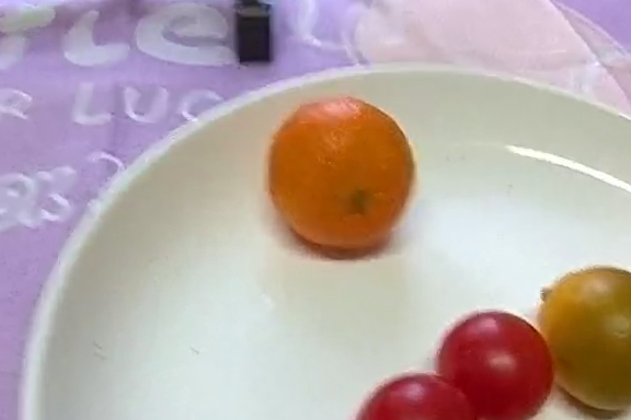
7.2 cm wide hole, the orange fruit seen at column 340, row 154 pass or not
yes
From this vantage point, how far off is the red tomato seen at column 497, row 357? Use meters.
Close to 0.154 m.
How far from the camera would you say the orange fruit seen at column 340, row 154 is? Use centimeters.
I'd say 18.6 cm.
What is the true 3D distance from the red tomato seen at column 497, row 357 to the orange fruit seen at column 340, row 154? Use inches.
roughly 2.8 in
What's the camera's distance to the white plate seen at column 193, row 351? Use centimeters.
Maybe 18.7 cm.
